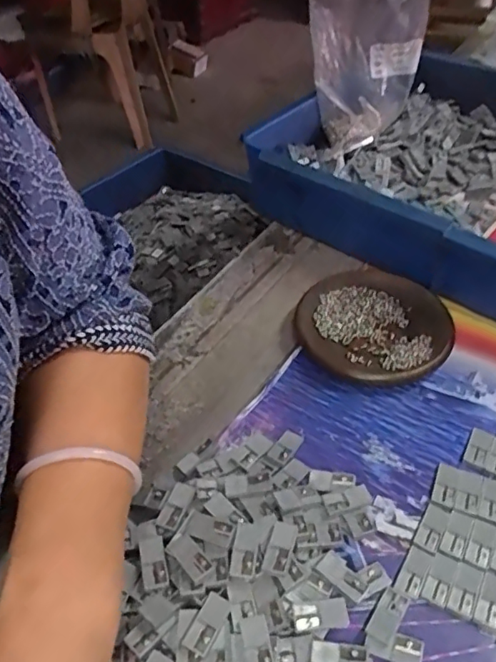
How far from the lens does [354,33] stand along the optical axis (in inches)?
21.12

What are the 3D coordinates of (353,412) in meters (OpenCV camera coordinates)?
(0.073, 0.056, 0.380)

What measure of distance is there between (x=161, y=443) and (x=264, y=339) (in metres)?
0.118

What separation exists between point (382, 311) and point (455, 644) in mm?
235

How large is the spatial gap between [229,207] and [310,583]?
58.0 centimetres

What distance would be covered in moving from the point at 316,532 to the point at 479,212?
35.8 centimetres

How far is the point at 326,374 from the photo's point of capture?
39.9cm

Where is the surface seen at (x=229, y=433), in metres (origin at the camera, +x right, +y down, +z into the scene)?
(-0.013, 0.069, 0.369)

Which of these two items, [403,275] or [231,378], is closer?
[231,378]

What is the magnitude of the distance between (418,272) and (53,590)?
335 mm

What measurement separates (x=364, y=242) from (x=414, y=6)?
250mm

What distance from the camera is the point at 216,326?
0.447 meters

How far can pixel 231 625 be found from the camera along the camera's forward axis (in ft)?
0.913

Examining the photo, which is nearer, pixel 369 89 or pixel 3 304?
pixel 3 304

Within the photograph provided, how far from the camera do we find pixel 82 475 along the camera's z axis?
0.280 metres

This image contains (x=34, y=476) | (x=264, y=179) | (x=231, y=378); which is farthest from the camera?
(x=264, y=179)

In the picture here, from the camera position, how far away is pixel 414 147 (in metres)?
0.567

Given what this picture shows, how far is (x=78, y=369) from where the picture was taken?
0.315 meters

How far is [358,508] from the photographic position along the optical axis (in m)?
0.319

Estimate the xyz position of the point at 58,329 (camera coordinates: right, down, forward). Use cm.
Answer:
(-10.6, -0.1, 31.3)

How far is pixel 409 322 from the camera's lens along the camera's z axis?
0.424 metres

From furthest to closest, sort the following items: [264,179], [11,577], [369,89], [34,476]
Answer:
[369,89] > [264,179] > [34,476] > [11,577]
